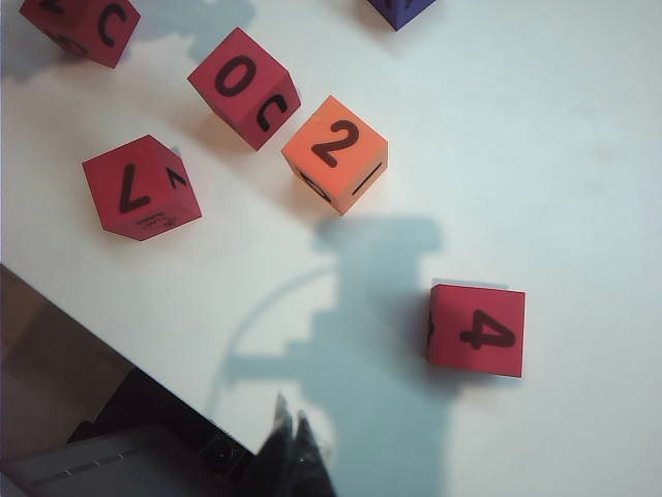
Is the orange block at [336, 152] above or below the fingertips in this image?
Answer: above
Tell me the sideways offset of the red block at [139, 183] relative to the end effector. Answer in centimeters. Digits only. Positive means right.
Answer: -12.7
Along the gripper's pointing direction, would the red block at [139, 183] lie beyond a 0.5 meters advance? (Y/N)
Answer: N
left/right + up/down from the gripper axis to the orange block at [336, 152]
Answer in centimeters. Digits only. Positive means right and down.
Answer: 0.4, 2.5
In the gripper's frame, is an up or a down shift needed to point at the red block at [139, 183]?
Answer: down
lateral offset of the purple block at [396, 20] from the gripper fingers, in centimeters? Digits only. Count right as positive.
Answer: 4.7
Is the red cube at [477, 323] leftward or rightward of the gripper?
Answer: right
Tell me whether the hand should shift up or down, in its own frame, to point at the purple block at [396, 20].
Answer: up
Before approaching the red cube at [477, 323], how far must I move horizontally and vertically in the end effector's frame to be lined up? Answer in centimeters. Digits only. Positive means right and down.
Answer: 8.9, 10.4
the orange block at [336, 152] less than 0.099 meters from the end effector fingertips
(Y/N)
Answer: N
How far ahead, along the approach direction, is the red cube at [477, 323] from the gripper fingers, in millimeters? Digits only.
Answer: 155
